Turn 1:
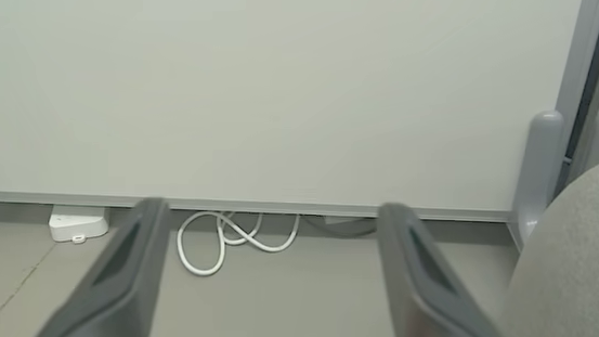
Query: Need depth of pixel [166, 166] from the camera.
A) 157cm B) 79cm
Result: B
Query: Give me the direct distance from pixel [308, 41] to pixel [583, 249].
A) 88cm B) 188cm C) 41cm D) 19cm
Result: C
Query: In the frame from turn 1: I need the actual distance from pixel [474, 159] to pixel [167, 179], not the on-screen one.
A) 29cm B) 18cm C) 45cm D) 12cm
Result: C
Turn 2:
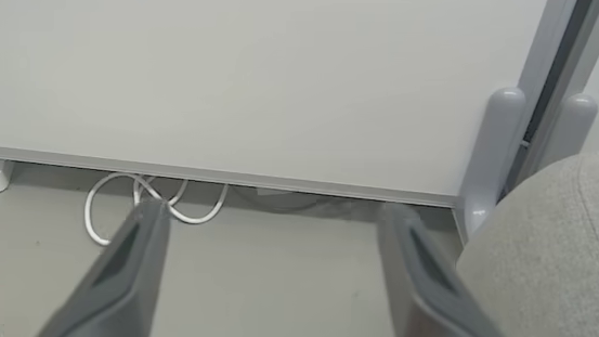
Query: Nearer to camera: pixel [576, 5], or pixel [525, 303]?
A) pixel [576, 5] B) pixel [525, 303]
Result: B
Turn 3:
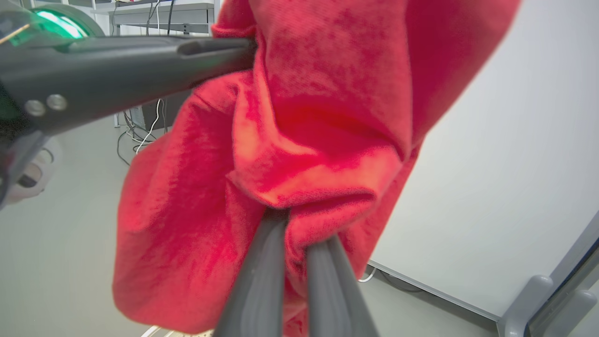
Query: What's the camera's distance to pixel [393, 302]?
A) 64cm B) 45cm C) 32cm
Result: A
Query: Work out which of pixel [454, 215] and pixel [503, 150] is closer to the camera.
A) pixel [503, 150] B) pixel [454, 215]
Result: A
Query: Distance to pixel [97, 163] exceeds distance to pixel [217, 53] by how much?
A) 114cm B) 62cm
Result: A
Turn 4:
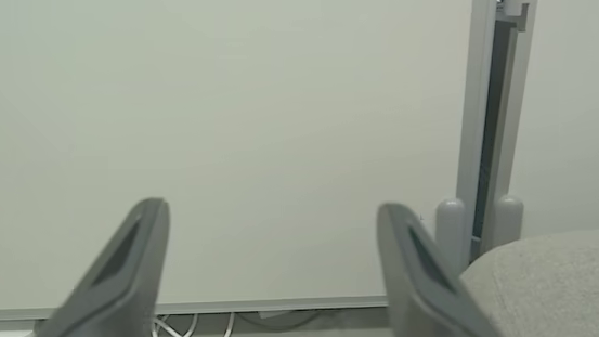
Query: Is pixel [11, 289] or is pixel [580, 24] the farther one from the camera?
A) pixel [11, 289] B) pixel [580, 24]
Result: A
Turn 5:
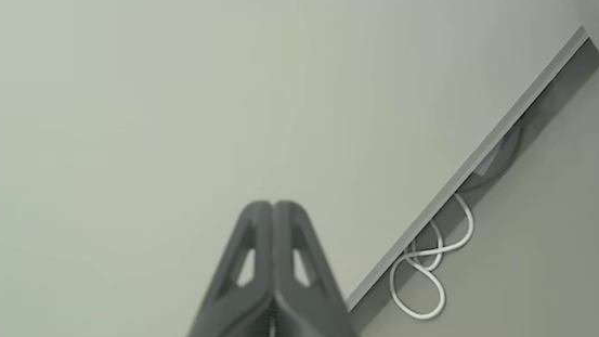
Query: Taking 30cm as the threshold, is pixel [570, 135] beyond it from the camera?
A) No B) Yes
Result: B
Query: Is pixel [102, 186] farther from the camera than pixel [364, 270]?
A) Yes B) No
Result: B
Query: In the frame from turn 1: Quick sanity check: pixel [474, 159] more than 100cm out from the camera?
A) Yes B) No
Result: B
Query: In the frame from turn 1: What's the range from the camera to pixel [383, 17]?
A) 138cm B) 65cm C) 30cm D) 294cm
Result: B
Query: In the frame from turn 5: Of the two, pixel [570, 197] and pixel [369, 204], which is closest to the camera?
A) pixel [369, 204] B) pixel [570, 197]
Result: B
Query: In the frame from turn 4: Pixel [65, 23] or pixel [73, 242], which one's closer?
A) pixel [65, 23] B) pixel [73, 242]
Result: A
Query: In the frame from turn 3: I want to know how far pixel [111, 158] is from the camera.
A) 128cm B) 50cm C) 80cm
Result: A
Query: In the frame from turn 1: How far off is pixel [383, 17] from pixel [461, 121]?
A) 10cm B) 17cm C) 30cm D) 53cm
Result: B
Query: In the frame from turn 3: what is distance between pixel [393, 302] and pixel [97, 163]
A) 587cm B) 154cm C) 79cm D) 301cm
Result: B
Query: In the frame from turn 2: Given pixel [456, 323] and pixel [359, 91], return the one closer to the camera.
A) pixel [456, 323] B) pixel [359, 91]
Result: A
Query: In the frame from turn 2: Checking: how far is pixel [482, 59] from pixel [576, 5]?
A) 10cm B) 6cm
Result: A
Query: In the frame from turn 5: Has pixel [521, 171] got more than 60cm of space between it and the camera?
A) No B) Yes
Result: B
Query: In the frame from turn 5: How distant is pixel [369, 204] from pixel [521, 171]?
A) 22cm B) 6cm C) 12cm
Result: A
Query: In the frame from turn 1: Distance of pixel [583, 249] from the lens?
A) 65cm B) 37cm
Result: B
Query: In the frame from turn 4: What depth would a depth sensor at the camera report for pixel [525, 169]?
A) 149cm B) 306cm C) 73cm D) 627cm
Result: C
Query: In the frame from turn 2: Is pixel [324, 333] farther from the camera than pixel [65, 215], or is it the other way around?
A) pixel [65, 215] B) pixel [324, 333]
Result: A
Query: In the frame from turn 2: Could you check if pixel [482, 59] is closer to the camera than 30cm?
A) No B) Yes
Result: A
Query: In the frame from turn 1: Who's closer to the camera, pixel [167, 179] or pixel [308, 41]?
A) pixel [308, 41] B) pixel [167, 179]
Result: A
